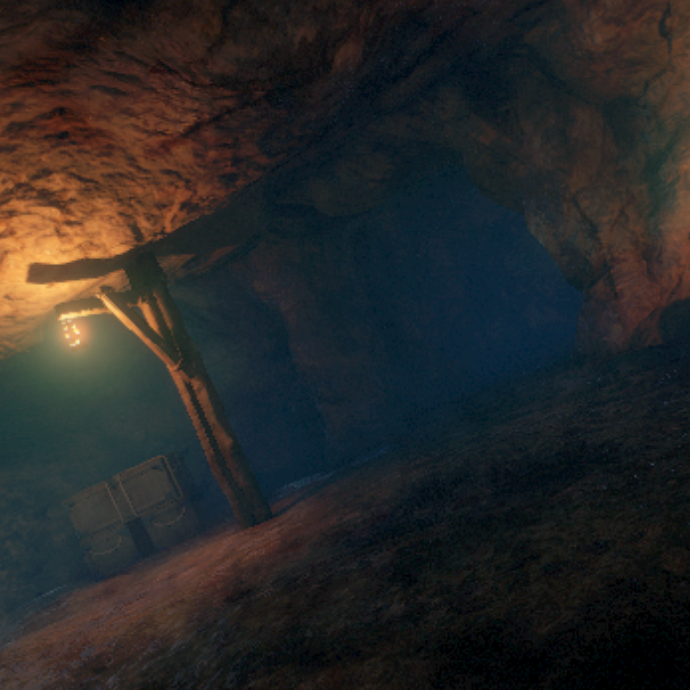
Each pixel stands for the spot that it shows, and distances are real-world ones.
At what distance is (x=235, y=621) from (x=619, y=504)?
122 inches

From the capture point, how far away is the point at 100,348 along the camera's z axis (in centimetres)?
1575

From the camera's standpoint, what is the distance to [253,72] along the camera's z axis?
6337mm

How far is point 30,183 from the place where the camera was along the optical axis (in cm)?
804

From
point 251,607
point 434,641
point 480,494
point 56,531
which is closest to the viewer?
point 434,641

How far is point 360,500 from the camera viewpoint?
8.35 m

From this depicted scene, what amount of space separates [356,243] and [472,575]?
12012 millimetres

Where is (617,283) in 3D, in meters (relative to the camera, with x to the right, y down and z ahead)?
(4.39, -0.96, 10.02)

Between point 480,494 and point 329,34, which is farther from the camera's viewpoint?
point 329,34

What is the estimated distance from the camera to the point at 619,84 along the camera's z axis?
9.83 metres

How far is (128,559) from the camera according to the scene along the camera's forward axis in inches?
492

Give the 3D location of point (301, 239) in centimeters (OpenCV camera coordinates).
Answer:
(-86, -214, 1356)

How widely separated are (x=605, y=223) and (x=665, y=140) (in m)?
1.46

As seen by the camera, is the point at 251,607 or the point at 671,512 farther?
the point at 251,607

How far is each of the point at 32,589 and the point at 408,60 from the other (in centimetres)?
1310

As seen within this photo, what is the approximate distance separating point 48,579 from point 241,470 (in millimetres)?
7008

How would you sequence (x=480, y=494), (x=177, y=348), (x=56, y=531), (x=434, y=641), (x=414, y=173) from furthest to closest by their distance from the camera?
(x=56, y=531), (x=414, y=173), (x=177, y=348), (x=480, y=494), (x=434, y=641)

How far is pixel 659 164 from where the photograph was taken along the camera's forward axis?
32.4ft

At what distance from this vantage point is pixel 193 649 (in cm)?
495

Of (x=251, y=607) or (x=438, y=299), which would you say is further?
(x=438, y=299)

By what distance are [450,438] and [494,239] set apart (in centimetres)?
1033

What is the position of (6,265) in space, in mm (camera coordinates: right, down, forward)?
(-4563, -1034, 9122)

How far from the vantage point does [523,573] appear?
346 centimetres
